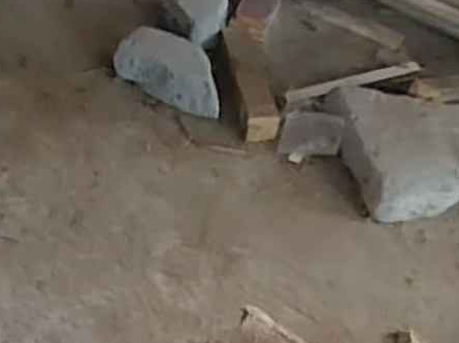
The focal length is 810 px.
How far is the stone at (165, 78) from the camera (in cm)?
108.3
